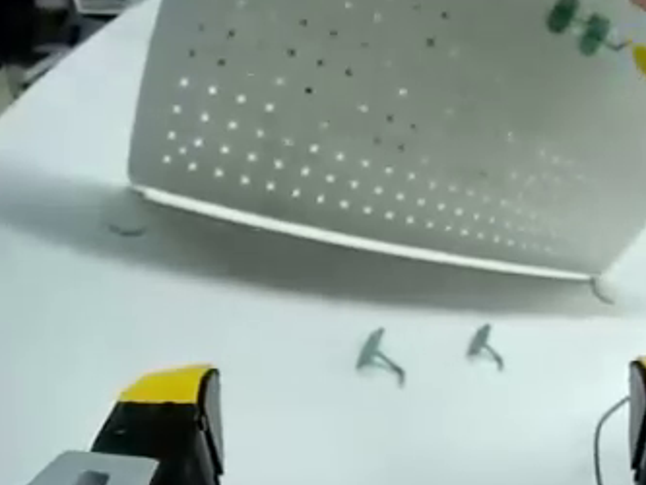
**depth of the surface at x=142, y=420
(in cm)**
9

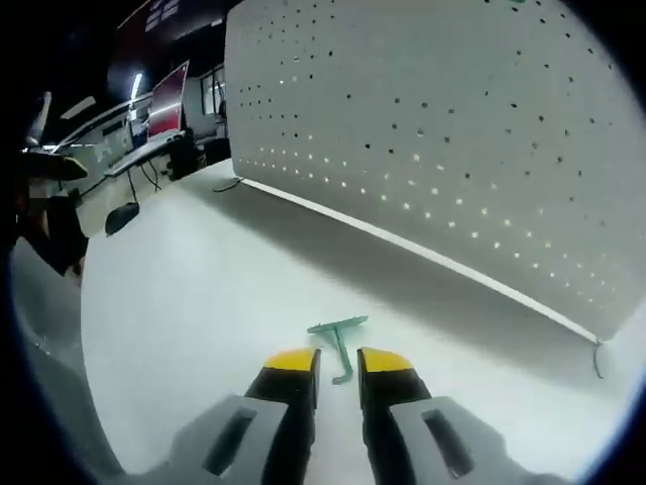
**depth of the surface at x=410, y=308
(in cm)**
17

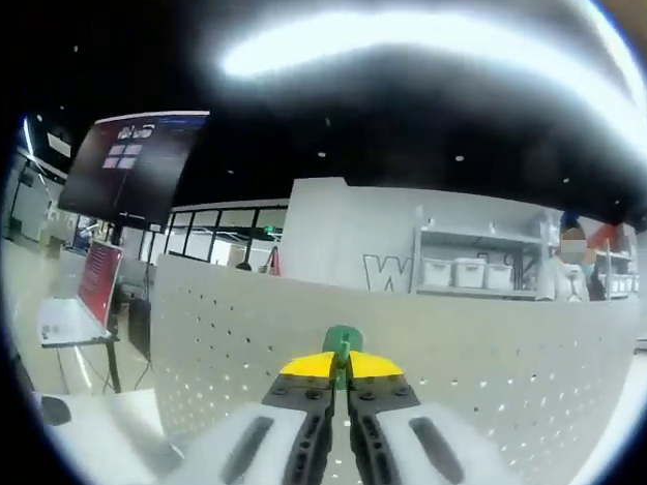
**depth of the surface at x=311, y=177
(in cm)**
301

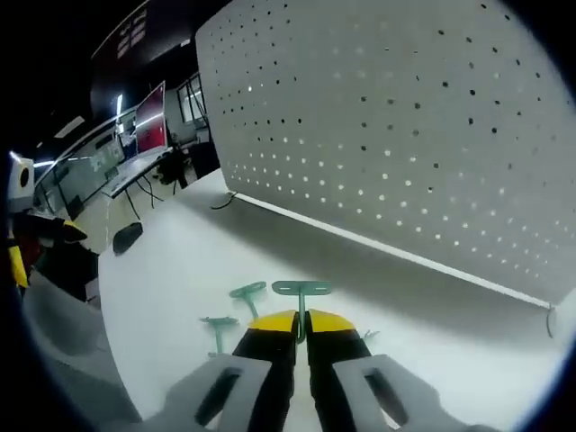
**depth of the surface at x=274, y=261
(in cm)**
24

